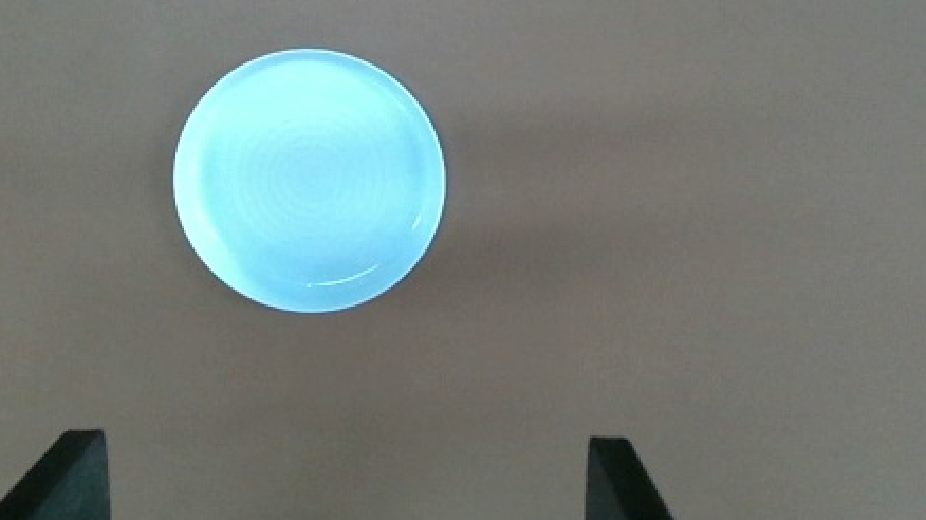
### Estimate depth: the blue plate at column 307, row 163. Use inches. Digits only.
22.5

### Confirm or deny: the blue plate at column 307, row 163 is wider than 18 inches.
No

